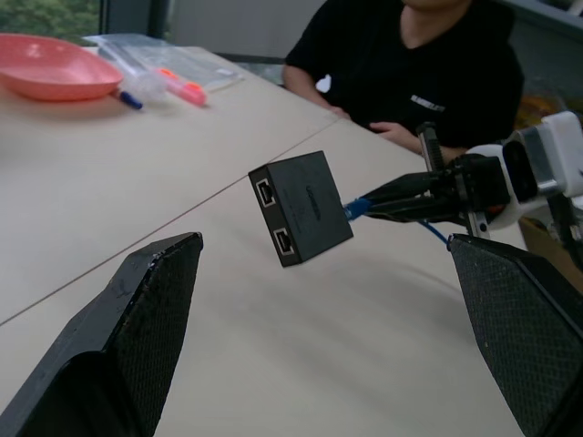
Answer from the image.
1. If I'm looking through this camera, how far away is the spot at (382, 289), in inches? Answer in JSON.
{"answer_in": 13}
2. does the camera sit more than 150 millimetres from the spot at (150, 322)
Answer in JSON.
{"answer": false}
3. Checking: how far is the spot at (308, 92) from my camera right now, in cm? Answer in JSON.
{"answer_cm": 89}
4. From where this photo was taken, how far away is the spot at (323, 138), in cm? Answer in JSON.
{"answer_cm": 63}
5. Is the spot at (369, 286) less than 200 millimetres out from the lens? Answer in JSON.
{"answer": false}
